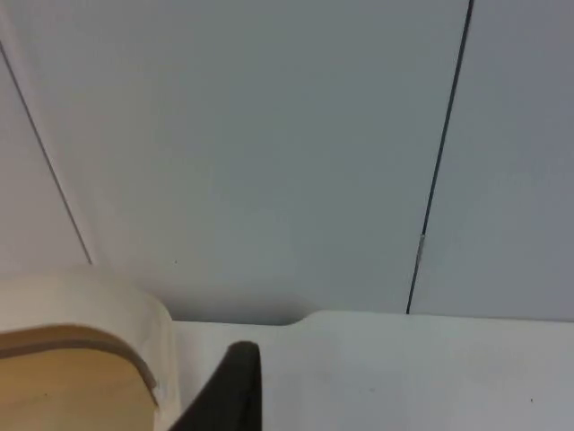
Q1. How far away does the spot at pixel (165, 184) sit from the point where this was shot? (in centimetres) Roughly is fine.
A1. Around 58cm.

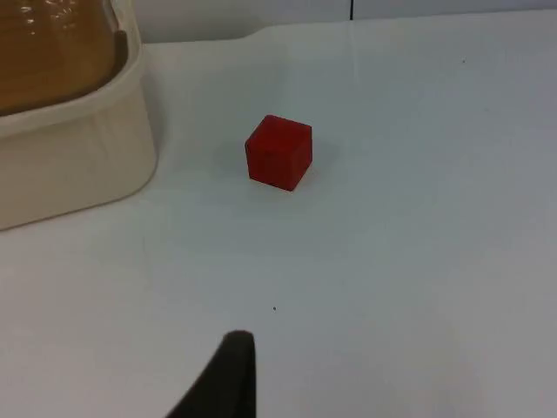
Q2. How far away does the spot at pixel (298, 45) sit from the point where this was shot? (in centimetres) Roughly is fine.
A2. Around 70cm.

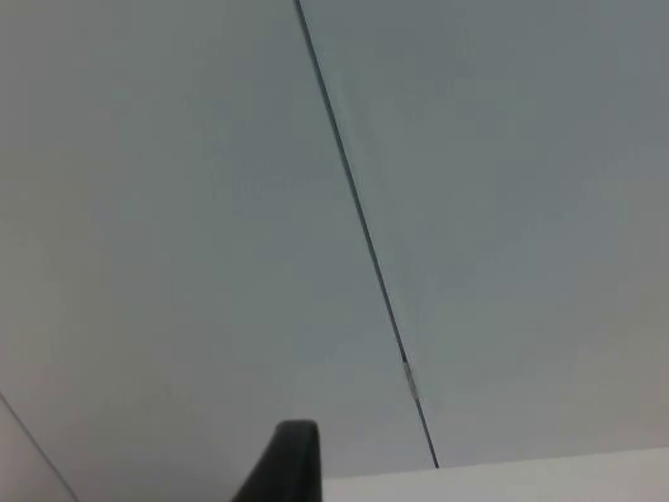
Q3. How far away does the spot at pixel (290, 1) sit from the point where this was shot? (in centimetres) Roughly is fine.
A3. Around 50cm.

